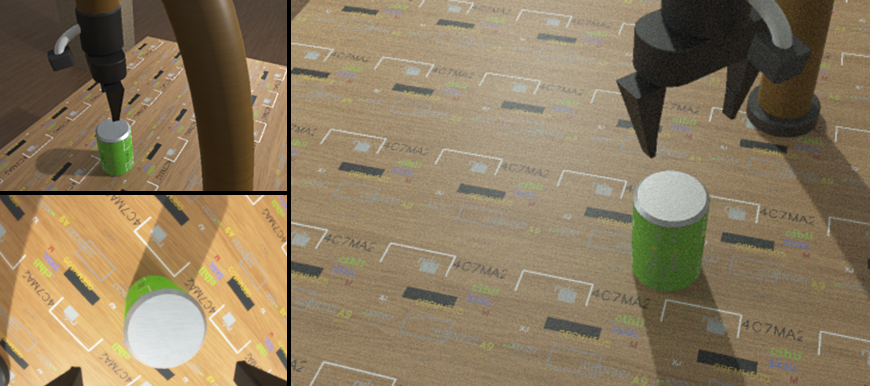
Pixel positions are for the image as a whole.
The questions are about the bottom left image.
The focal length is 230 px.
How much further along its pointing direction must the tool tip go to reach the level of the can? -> about 7.3 cm
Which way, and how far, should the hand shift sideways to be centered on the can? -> 0.9 cm to the right
